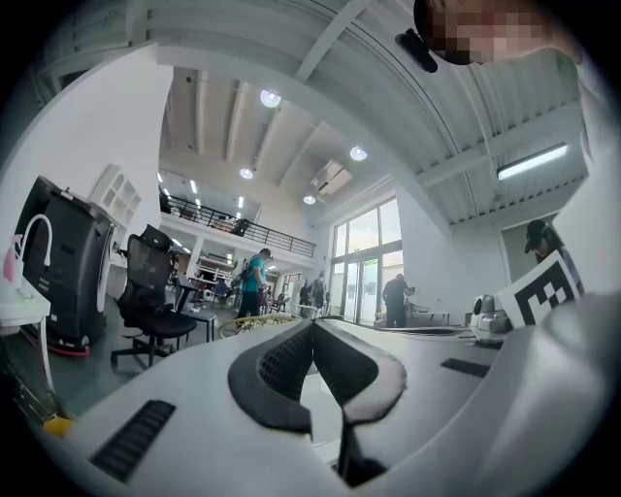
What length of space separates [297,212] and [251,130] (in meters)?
3.758

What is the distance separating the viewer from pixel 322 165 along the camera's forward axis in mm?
5007

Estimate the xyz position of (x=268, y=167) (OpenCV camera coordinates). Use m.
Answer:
(-1.753, -3.249, 5.341)

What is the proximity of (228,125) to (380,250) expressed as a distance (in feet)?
21.618

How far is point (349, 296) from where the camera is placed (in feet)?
16.513

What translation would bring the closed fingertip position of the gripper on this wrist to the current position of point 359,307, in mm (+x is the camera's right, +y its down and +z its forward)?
(1587, 1937, 4463)

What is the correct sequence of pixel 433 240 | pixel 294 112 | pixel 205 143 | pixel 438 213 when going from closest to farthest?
pixel 438 213 < pixel 433 240 < pixel 294 112 < pixel 205 143

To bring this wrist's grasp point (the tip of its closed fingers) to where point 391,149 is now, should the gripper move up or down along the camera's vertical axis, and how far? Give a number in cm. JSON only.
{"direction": "up", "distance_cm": 113.9}

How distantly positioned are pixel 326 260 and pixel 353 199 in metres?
2.687

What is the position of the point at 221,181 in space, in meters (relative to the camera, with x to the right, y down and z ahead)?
(-3.445, -2.563, 4.803)

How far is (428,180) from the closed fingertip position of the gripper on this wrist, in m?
2.337

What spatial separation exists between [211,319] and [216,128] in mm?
5878

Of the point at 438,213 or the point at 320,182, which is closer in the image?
the point at 438,213

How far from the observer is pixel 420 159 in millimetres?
1476

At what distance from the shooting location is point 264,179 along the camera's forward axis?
569.6 cm

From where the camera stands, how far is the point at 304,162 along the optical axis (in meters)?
4.960

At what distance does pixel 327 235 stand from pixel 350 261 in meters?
1.719

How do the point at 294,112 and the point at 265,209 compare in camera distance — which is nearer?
the point at 294,112

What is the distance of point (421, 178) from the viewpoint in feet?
5.377

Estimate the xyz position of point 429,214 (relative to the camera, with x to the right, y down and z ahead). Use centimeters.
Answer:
(201.1, -58.1, 208.0)

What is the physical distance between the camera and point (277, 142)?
435.6 centimetres

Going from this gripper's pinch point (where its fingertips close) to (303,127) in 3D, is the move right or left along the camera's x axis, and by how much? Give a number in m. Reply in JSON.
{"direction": "left", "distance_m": 0.277}

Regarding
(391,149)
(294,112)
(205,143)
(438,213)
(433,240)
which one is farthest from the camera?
(205,143)

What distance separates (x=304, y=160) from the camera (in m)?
4.889

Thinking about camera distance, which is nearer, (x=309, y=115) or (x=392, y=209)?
(x=309, y=115)

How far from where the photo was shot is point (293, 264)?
6.319m

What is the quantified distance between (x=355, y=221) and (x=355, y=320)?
3.779 m
